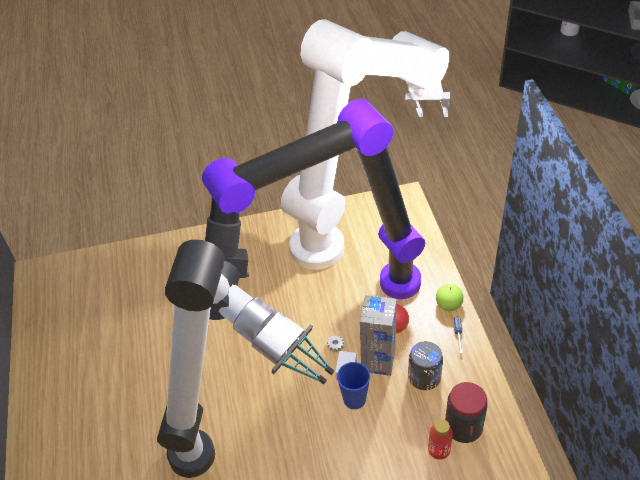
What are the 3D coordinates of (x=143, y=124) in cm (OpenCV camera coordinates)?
(-75.7, -49.5, 343.8)

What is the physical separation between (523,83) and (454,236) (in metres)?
0.945

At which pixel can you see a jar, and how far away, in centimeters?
(466, 411), 161.7 centimeters

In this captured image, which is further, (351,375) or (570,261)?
(570,261)

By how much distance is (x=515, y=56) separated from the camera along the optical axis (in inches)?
137.96

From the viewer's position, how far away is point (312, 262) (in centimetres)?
202.2

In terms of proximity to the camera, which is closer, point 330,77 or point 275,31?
point 330,77

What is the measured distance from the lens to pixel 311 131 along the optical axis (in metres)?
1.820

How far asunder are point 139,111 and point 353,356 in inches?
80.87

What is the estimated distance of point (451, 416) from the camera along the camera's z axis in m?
1.651

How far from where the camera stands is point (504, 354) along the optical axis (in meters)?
2.568

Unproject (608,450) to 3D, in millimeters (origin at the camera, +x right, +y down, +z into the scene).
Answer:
(728, 531, 2022)

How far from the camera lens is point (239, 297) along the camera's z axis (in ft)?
4.672

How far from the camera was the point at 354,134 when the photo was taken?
1529 millimetres

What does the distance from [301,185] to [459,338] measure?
0.517 metres

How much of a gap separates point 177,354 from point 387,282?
0.728m

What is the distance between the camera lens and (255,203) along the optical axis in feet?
10.116
